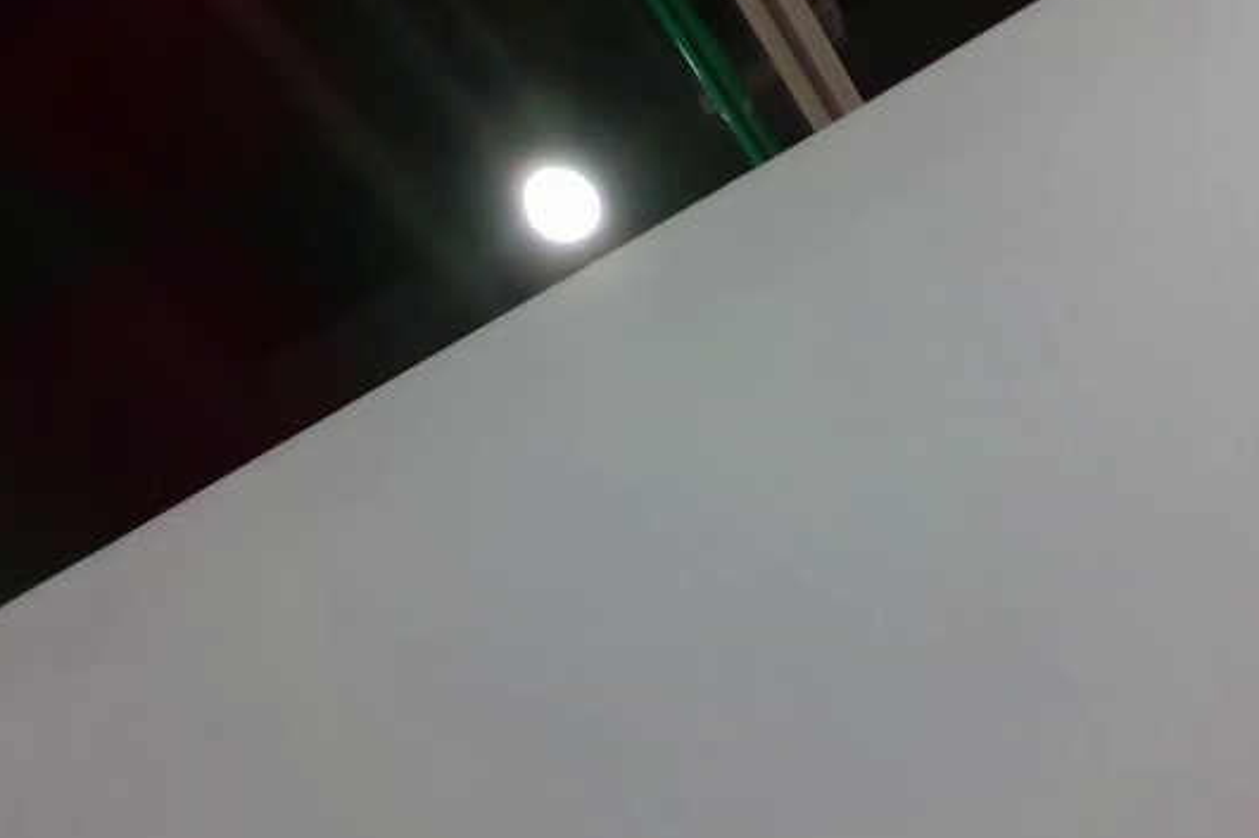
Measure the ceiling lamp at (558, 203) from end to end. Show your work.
True size: about 22.0 cm
Opposite edges: (522, 185), (597, 223)
Apparent size = sqrt((597 - 522)^2 + (223 - 185)^2) = 84 px
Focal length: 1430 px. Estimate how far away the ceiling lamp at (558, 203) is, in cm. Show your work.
Distance from the camera = focal length * true size / apparent size = 1430 * 22.0 / 84 = 374.5 cm
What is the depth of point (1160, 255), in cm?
84.6
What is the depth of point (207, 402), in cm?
398.0
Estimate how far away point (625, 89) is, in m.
3.734
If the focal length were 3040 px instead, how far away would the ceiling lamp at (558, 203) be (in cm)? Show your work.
Distance from the camera = focal length * true size / apparent size = 3040 * 22.0 / 84 = 796.2 cm
